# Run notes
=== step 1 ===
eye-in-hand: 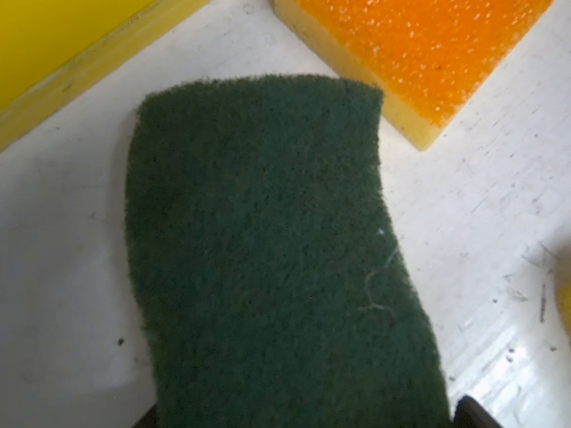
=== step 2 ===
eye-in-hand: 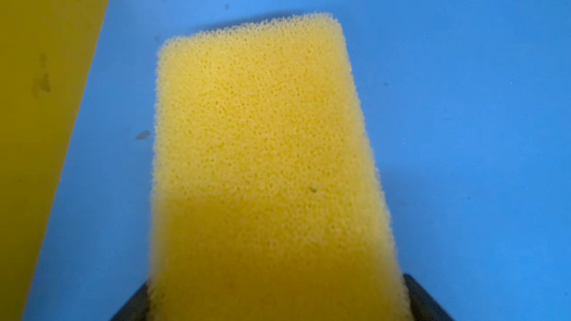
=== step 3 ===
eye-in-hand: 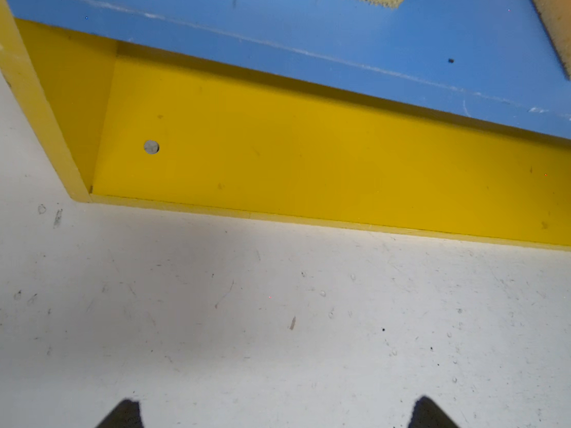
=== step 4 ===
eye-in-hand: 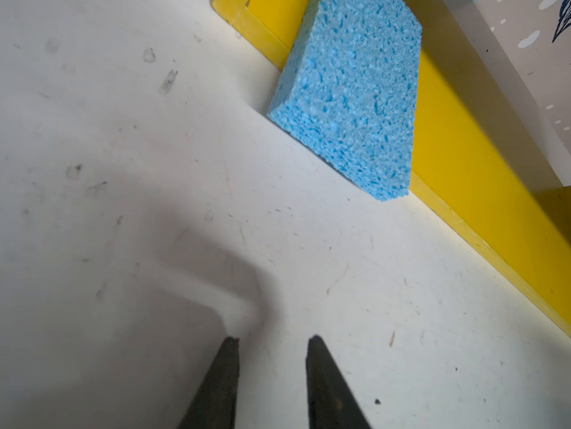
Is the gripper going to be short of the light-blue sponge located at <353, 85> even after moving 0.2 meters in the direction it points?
No.
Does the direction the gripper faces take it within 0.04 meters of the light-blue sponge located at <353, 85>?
No.
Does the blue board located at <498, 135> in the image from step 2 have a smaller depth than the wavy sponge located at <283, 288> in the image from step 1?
No.
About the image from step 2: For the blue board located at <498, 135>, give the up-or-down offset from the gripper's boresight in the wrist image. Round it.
Up: 0.03 meters.
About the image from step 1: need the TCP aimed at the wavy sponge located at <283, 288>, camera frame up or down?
Up.
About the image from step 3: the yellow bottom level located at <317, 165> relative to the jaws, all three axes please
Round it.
Right: 0.03 meters / up: 0.00 meters / forward: 0.19 meters.
